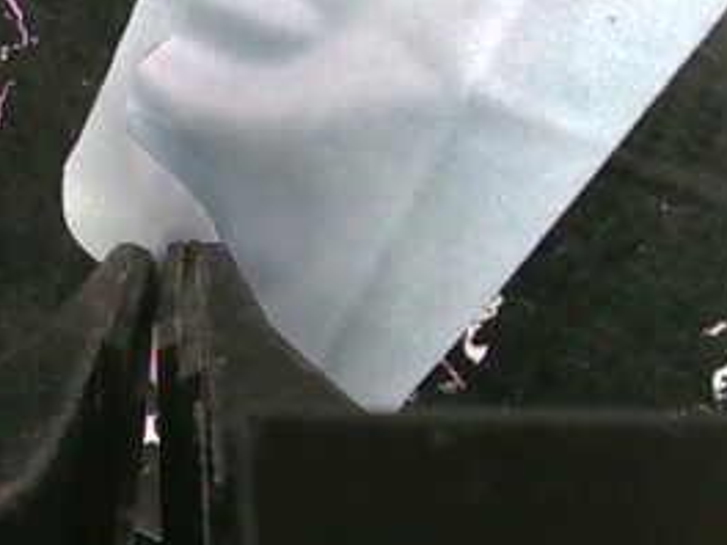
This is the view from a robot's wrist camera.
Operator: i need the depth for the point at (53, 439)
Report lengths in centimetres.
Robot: 8 cm
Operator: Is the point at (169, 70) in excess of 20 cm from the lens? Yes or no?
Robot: No
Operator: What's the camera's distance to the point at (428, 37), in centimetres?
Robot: 14 cm
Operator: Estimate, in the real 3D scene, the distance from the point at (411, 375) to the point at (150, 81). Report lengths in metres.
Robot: 0.06 m
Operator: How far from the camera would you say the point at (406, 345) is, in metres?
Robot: 0.16 m
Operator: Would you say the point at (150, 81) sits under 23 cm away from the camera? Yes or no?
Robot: Yes
